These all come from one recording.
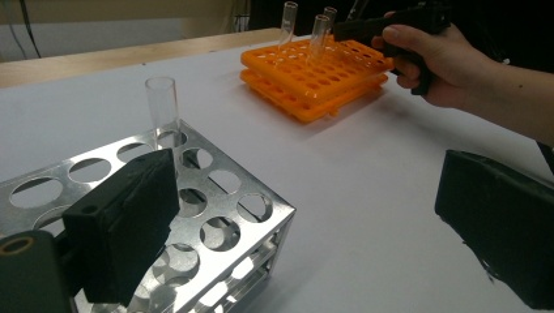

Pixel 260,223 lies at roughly 0.14 m from the camera.
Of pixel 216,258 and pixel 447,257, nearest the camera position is pixel 216,258.
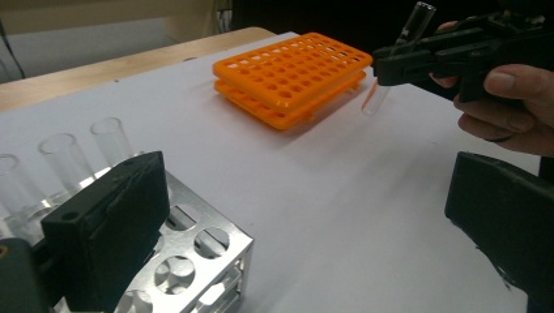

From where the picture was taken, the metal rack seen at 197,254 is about 0.14 m away.
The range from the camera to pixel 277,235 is 0.24 m.
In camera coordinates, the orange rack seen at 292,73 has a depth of 0.37 m.
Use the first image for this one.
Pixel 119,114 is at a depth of 0.30 m.
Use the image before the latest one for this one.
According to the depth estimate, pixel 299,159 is 0.30 m from the camera.
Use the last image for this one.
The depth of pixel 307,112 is 0.36 m.
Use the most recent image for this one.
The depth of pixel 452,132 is 0.41 m.
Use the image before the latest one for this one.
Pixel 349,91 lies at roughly 0.39 m from the camera.
